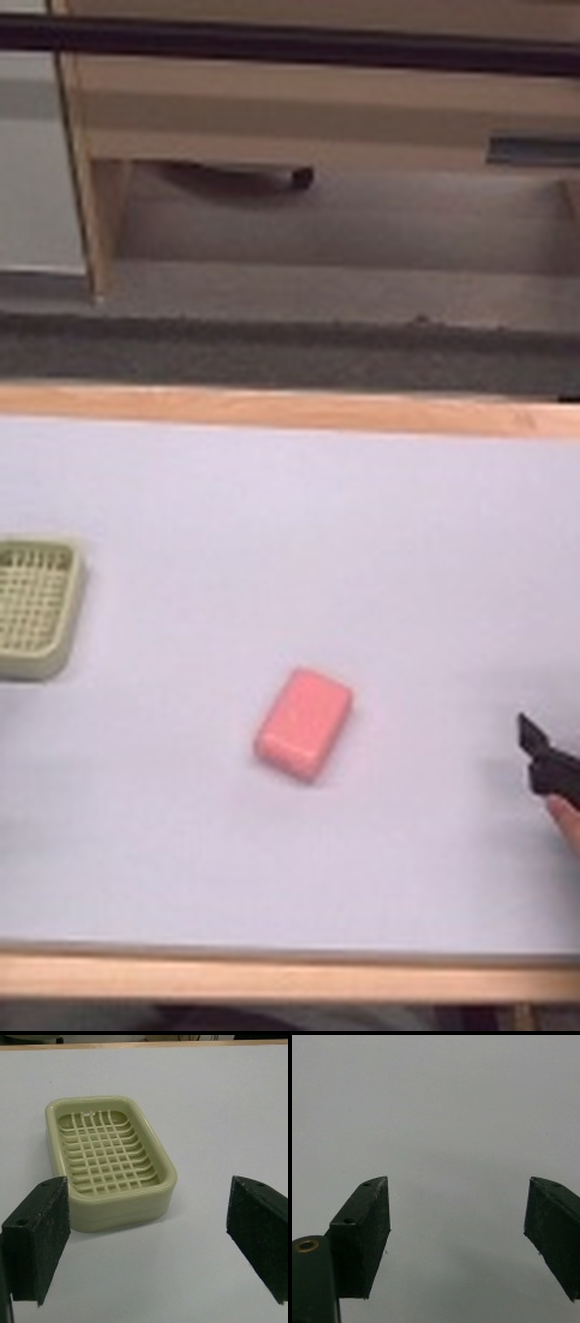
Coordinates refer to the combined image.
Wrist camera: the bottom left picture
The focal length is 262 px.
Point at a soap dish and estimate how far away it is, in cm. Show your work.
Location: (109, 1159)
Opposite edges: (55, 1170), (164, 1149)
Apparent span = √((164 - 55)² + (1170 - 1149)²) = 111 px
Real span ≈ 8.5 cm
Depth = focal length · real span / apparent span = 262 · 8.5 / 111 = 20.1 cm
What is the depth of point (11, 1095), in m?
0.29
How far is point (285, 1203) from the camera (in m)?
0.08
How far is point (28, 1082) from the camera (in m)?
0.31
